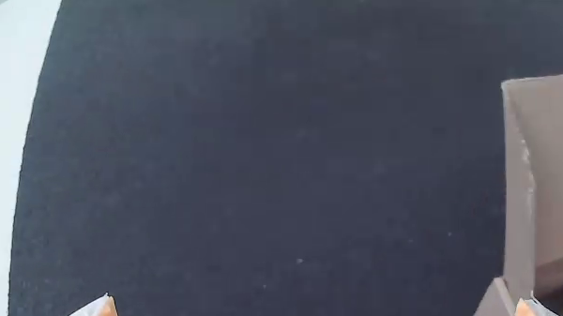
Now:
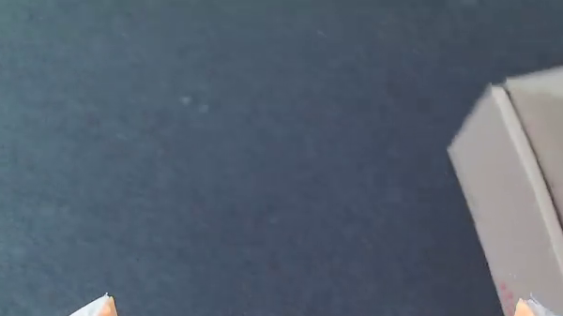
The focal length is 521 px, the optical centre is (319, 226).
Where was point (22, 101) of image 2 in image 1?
[161, 233]
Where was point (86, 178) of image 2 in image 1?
[215, 300]
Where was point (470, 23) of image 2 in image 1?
[495, 220]
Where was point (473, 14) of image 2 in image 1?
[497, 213]
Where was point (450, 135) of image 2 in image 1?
[475, 297]
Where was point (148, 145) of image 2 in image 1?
[266, 285]
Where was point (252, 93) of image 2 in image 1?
[343, 260]
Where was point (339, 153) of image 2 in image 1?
[399, 305]
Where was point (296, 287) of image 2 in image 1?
out of view
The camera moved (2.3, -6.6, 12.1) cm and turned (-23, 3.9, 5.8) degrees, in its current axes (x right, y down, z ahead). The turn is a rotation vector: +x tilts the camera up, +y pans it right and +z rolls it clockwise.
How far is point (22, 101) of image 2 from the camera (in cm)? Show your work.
Match in image 1: (161, 233)
Lens distortion: too large to triangulate
Depth ≈ 28.4 cm
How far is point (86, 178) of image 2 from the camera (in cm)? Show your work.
Match in image 1: (215, 300)
Lens distortion: too large to triangulate
Depth ≈ 27.6 cm
